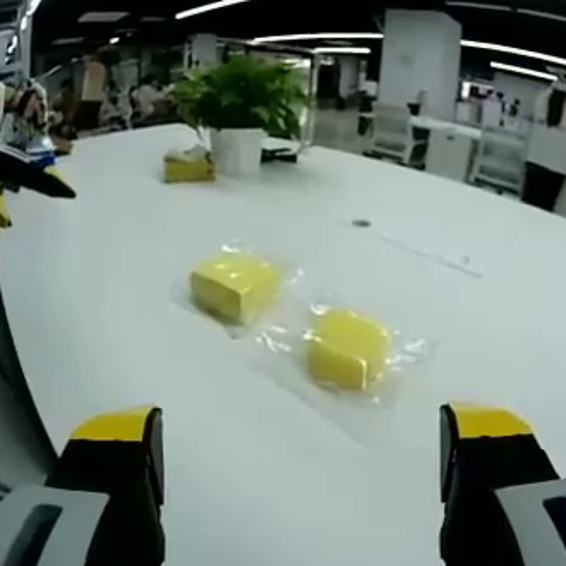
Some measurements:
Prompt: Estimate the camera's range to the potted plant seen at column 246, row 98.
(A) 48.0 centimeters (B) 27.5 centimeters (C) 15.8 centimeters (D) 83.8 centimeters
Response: D

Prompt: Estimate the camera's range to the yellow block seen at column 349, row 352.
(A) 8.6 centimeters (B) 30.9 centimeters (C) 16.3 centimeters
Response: B

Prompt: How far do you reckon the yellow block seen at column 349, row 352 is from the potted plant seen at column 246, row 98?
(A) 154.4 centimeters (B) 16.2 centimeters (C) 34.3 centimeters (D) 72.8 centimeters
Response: D

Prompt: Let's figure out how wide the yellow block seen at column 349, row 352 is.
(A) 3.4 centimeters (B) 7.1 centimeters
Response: B

